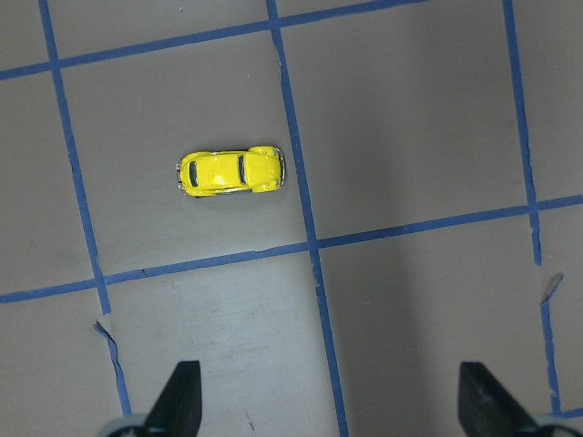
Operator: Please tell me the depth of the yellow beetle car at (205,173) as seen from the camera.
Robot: 0.426 m from the camera.
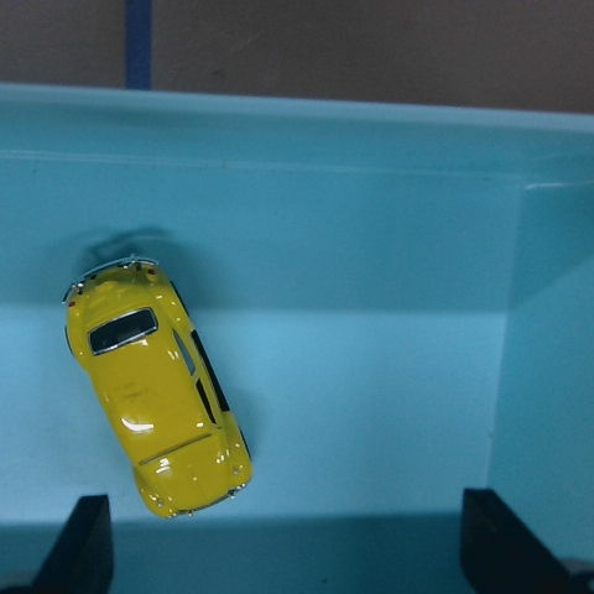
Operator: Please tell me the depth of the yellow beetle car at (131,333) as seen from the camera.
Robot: 0.199 m from the camera.
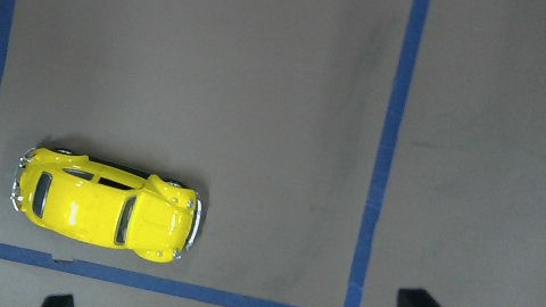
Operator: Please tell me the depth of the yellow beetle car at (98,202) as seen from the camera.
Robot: 0.296 m from the camera.
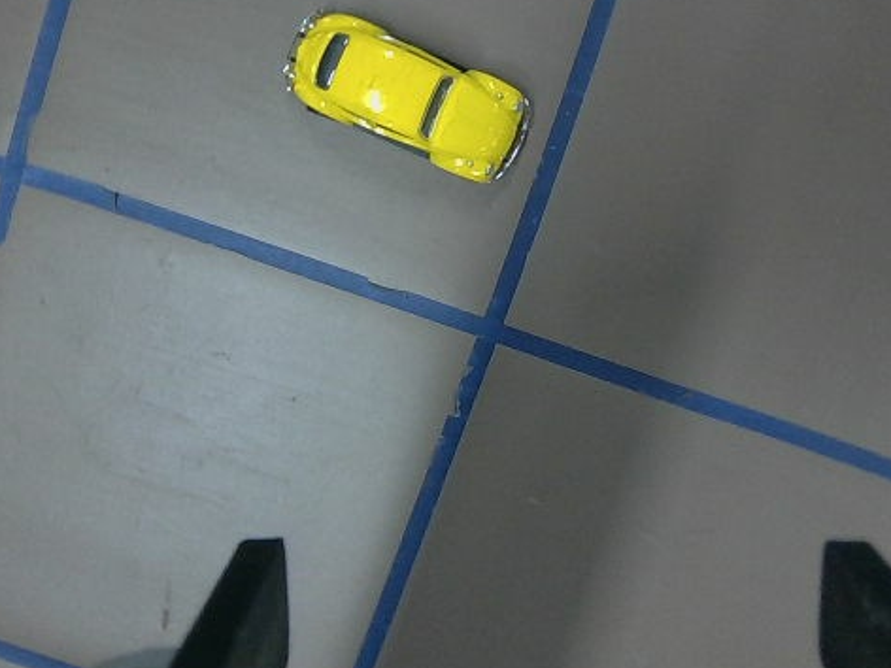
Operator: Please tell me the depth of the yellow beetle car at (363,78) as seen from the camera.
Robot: 0.377 m from the camera.
